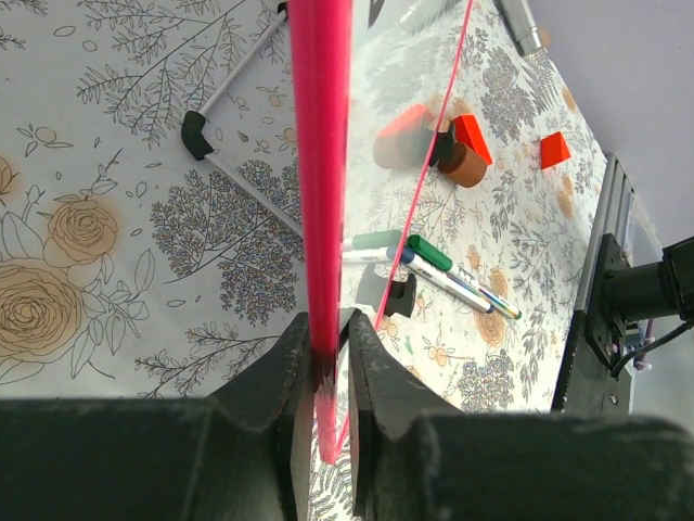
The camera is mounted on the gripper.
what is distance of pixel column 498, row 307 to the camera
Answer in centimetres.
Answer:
Looks like 39.3cm.
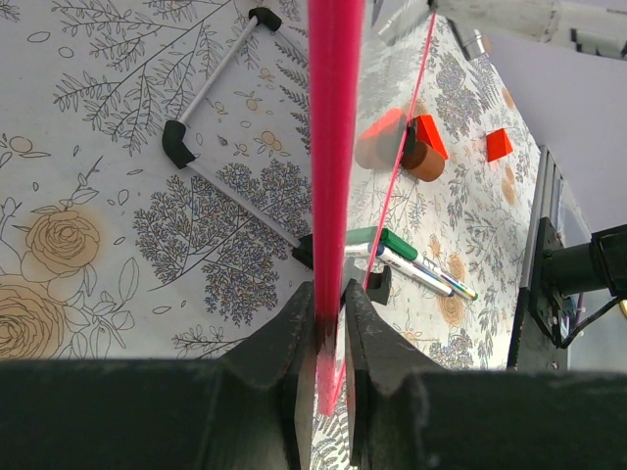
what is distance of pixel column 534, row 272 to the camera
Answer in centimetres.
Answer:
Looks like 52.6cm.
